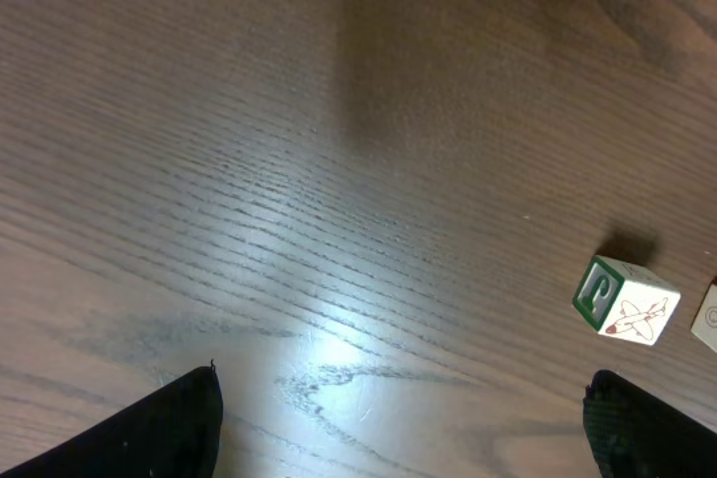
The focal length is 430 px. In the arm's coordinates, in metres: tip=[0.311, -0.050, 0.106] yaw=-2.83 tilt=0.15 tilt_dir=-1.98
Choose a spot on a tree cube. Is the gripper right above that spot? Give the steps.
Tree cube: at (627, 299)
Going straight down, the gripper lands at: (377, 227)
Offset right in the picture ≈ 0.112 m
Offset up in the picture ≈ -0.027 m
Picture right, in the arm's axes = (cos(yaw), sin(yaw)) = (cos(-2.83), sin(-2.83)) = (-0.952, -0.307)
Picture up, in the arm's axes = (-sin(yaw), cos(yaw)) = (0.307, -0.952)
Move = offset right · picture right + offset up · picture up = 0.112 · (-0.952, -0.307) + (-0.027) · (0.307, -0.952) = (-0.115, -0.009) m
New position = tip + move = (0.311, -0.050) + (-0.115, -0.009) = (0.196, -0.059) m
Length of the move = √((-0.115)² + (-0.009)²) = 0.115 m
Lined up (within 0.02 m)? 0.115 ≥ 0.02, so no
